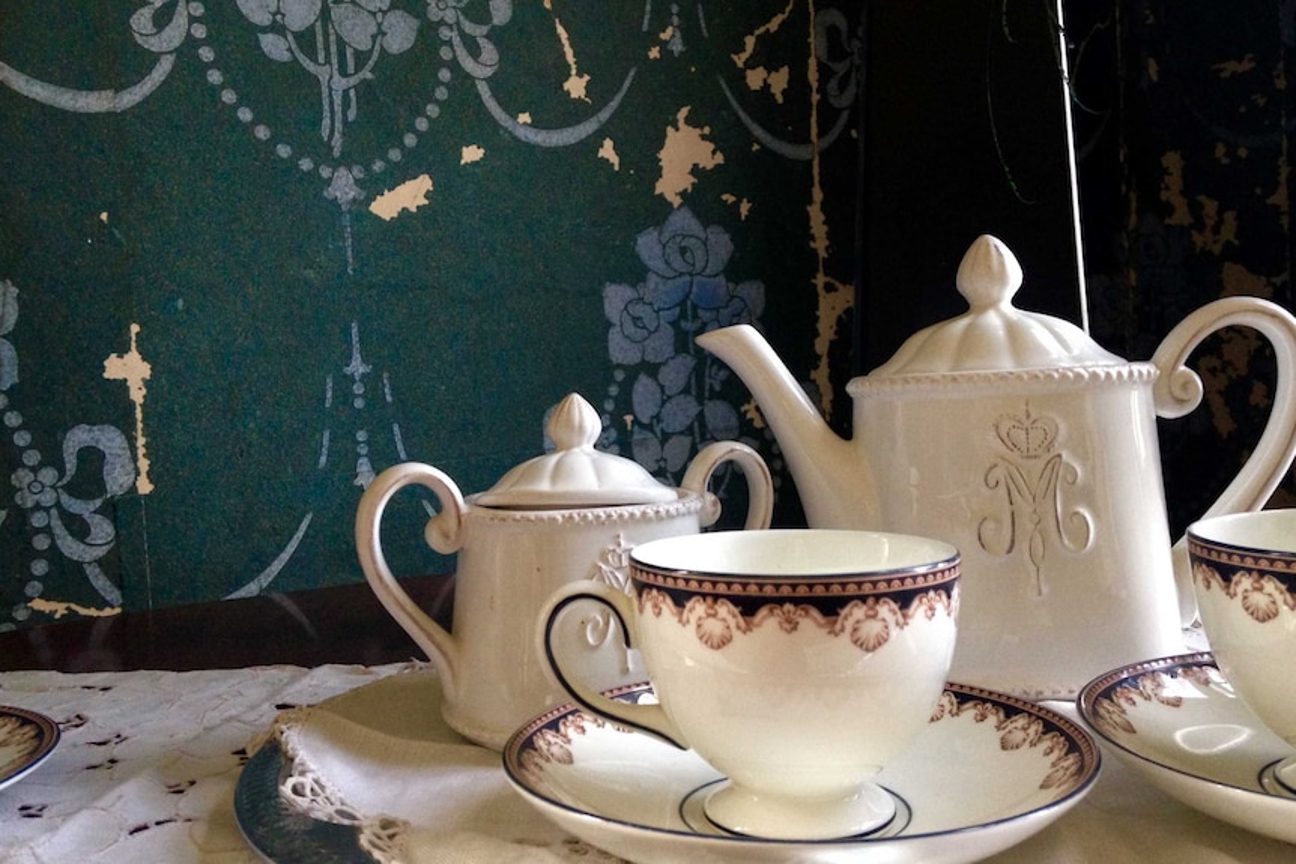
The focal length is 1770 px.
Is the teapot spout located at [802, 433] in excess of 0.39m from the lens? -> yes
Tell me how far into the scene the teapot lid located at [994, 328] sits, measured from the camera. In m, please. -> about 0.649m
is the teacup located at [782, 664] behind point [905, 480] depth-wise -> no
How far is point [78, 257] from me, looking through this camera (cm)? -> about 99.0cm
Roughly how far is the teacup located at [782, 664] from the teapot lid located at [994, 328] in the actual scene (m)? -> about 0.204m
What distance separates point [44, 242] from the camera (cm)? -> about 98.2cm
